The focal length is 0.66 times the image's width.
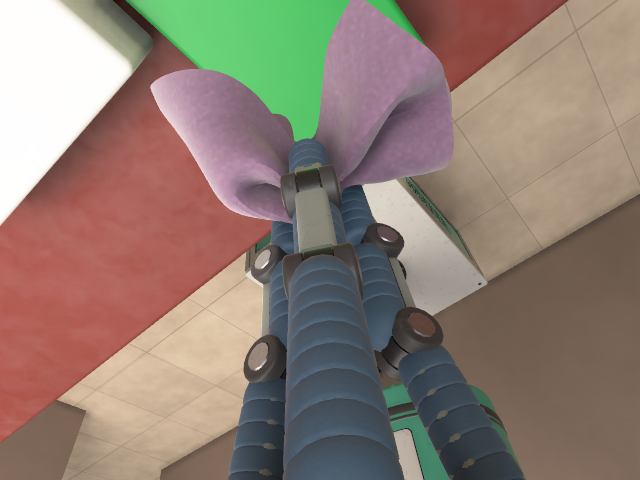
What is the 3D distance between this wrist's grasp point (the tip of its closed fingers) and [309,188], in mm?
42

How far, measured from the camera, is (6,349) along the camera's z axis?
0.65m

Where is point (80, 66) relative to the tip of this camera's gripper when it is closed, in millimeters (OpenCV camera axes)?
(-182, -116, 151)

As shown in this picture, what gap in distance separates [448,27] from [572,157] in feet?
3.98

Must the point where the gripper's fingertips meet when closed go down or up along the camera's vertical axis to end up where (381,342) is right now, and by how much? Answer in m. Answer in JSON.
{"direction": "down", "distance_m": 0.047}

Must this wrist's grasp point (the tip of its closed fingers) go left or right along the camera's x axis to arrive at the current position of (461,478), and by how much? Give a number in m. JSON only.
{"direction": "right", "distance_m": 0.034}

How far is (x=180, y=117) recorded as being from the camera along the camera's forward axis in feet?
0.55

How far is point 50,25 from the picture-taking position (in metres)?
0.31

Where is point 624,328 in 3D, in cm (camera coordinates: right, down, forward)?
(94.0, 27.3, 131.5)

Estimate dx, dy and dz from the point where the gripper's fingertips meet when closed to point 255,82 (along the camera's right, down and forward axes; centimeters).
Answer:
(-5.7, -12.5, 21.0)

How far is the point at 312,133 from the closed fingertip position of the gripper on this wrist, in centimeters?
26.1

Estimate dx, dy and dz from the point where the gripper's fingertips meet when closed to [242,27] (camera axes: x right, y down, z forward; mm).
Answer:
(-63, -161, 180)

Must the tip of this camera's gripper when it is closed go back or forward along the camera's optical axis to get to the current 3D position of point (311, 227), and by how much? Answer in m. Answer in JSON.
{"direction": "back", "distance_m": 0.059}

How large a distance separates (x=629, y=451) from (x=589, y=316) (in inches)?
16.27

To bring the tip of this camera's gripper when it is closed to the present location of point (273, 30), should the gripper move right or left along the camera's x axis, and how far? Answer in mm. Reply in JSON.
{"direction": "left", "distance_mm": 38}

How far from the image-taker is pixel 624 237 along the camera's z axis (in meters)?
1.47

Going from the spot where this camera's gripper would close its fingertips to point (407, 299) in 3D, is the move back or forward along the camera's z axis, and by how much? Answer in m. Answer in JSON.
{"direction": "back", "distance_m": 0.040}

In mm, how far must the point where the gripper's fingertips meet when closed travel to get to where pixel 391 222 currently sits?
941

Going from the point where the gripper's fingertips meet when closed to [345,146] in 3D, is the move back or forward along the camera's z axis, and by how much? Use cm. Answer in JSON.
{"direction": "back", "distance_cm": 2.0}

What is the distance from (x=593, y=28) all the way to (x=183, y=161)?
121.6cm
